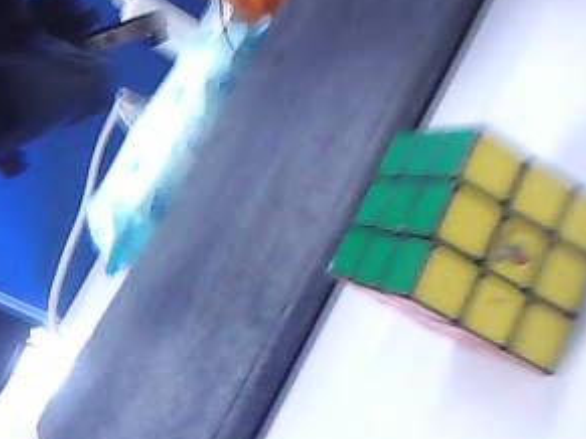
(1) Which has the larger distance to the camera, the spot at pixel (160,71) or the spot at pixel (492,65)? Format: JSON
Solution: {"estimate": "spot at pixel (160,71)"}
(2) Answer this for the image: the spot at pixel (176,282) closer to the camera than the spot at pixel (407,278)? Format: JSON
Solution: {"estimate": false}
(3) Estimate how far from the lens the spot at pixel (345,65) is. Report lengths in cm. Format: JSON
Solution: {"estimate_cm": 52.2}
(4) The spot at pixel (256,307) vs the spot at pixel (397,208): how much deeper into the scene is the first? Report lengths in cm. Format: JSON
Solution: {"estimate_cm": 16.3}
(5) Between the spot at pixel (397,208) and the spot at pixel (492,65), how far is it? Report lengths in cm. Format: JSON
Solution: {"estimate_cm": 15.1}
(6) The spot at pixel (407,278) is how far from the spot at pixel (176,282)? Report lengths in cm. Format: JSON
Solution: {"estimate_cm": 34.0}
